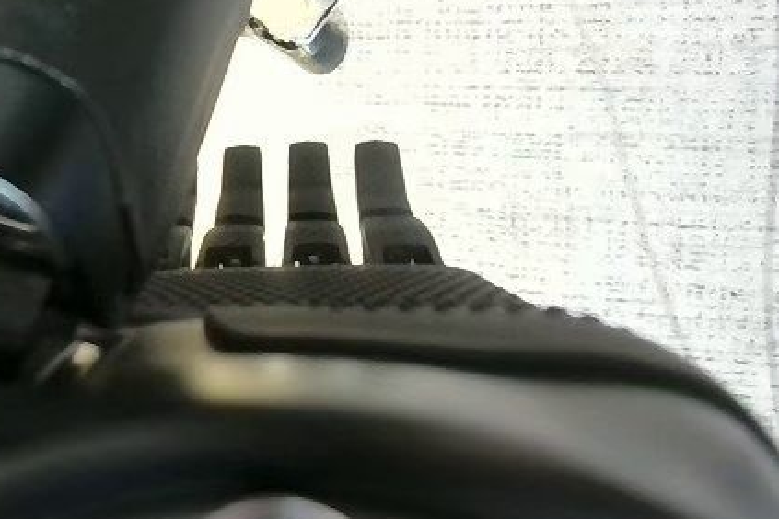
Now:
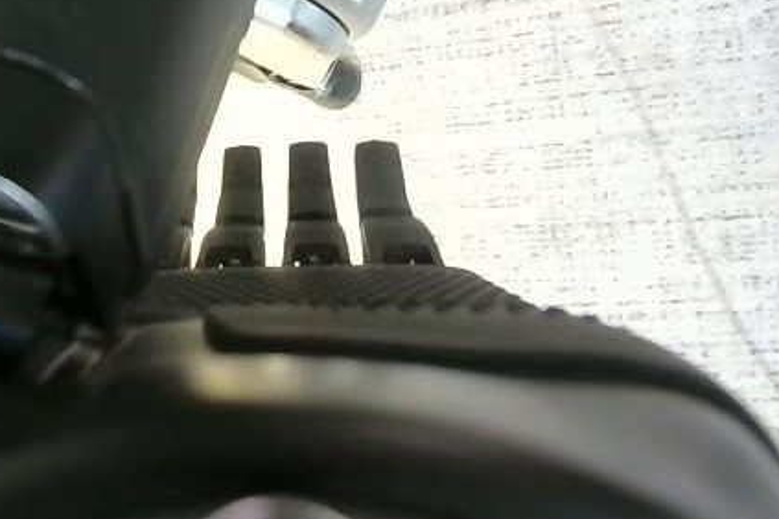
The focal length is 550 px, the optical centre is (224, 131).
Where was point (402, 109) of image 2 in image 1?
[384, 81]
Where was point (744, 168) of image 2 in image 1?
[705, 180]
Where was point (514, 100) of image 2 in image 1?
[494, 86]
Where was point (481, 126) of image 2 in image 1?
[458, 108]
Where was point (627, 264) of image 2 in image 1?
[578, 259]
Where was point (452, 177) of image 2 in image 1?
[422, 155]
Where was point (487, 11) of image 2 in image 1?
out of view
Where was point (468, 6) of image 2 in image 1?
out of view
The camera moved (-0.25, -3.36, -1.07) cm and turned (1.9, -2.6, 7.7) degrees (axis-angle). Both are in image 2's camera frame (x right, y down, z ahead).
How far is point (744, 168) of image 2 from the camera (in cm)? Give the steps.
Match in image 1: (705, 180)
Lens distortion: small
Corrected for the turn = (705, 180) rotated by (-1.9, 2.6, -7.7) degrees = (755, 131)
Shift in y = 131 - 168 = -37 px
Pixels from centre = 131 - 131 = 0 px
Depth = (focal length · move down - pixels from centre · move ahead) / shift = (550 · (-3.36) - 0 · (-1.07)) / (-37) = (-1848 - 0) / (-37) = -1848 / (-37) = 49.9 cm
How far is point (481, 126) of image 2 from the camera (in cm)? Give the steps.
Match in image 1: (458, 108)
Lens distortion: small
Corrected for the turn = (458, 108) rotated by (-1.9, 2.6, -7.7) degrees = (483, 93)
Shift in y = 93 - 126 = -33 px
Pixels from centre = 93 - 131 = -38 px
Depth = (focal length · move down - pixels from centre · move ahead) / shift = (550 · (-3.36) - (-38) · (-1.07)) / (-33) = (-1848 - 40.66) / (-33) = -1888.66 / (-33) = 57.2 cm
